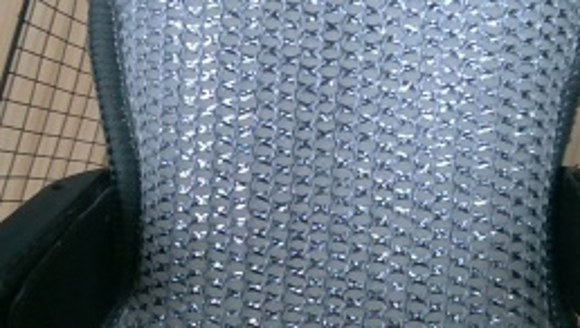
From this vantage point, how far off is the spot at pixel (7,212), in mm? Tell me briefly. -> 333 millimetres.
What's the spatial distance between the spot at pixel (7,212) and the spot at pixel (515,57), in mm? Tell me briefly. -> About 347 millimetres, straight-line.
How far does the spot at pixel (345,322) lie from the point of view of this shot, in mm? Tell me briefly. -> Approximately 82 millimetres.
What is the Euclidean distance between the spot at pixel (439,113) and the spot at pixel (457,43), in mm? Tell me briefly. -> Around 12 millimetres, point to point.
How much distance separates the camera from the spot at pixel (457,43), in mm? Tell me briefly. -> 81 millimetres, roughly.
